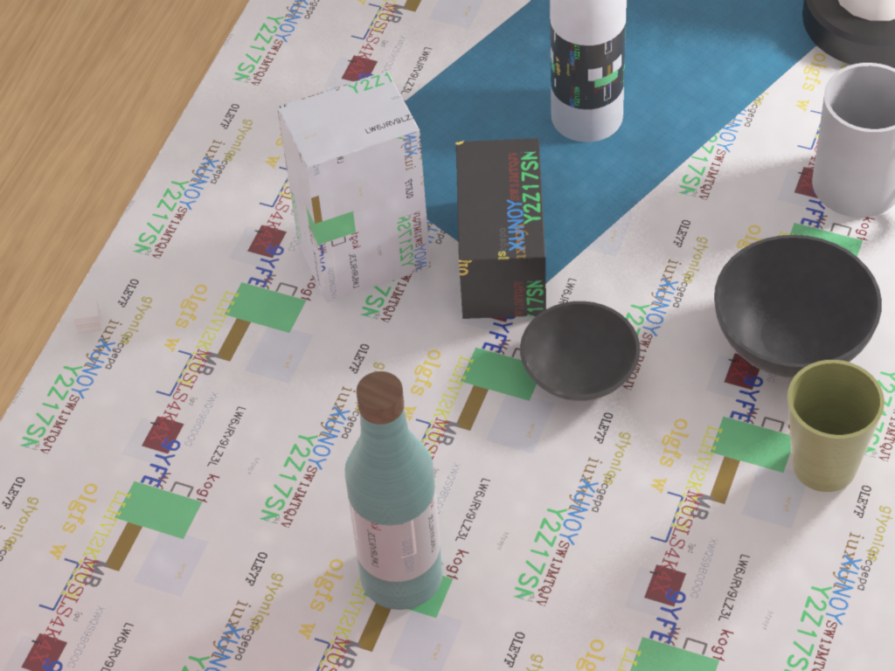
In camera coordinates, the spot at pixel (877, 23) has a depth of 186 cm.
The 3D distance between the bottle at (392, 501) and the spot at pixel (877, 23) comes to 67 cm.
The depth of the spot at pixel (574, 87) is 180 cm.
